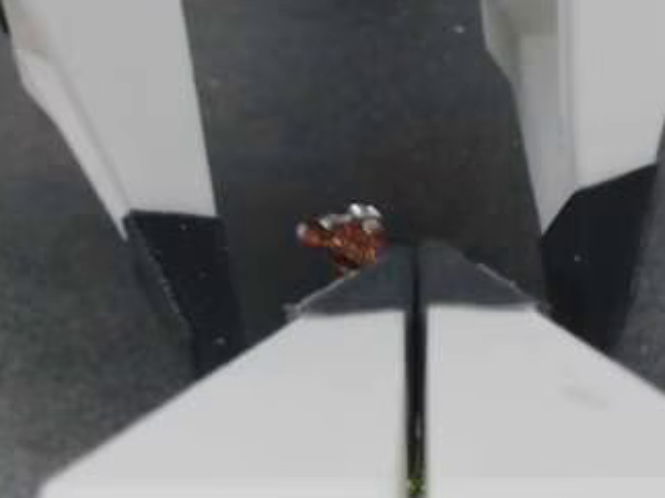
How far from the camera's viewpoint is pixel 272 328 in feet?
1.25

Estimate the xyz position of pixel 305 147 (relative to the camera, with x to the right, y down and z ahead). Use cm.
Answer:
(-0.8, -3.2, 41.5)

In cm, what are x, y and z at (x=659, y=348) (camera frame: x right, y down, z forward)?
(9.3, 2.8, 36.8)

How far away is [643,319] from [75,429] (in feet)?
0.54

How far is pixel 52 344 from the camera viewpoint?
385mm

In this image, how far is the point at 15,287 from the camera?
1.303 feet

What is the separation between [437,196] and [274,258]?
5.3 centimetres

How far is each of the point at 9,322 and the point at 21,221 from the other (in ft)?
0.12

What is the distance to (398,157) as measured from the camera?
16.13 inches

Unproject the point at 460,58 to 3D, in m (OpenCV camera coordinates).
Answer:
(0.042, -0.062, 0.429)

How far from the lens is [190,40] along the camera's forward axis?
0.44 m

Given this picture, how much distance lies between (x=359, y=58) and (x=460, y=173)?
5.7 centimetres

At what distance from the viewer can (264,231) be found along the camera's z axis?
400mm

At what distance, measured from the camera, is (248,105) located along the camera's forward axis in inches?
16.74

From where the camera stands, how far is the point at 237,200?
40.7cm

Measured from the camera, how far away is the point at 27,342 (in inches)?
15.22
